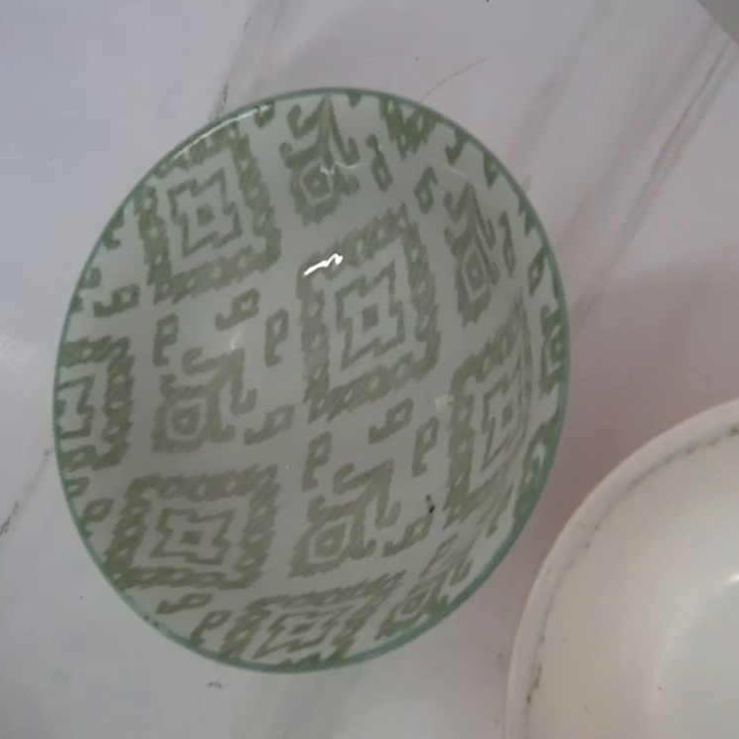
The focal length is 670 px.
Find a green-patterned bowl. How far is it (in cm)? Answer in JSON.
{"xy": [308, 381], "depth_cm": 19.2}
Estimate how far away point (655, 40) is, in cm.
18.5
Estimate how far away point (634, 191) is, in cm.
18.2
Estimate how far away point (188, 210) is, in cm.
16.6
